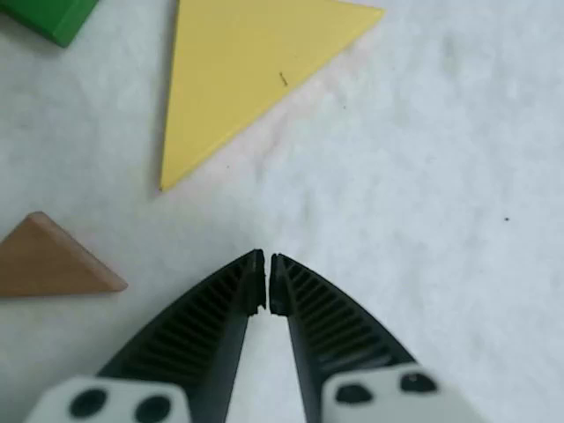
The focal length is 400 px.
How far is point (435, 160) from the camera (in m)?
0.141
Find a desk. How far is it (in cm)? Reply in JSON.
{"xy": [441, 176], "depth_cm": 14.1}
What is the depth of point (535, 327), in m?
0.143
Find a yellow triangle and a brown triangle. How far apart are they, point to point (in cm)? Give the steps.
Yellow triangle: pixel (238, 70), depth ≈ 13.1 cm
Brown triangle: pixel (49, 264), depth ≈ 11.4 cm
Gap across the image ≈ 8.0 cm
Depth gap = 13.1 − 11.4 = 1.7 cm
Straight-line distance = √(gap across the image² + depth gap²) = √(8.0² + 1.7²) = 8.2 cm
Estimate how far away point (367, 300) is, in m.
0.136
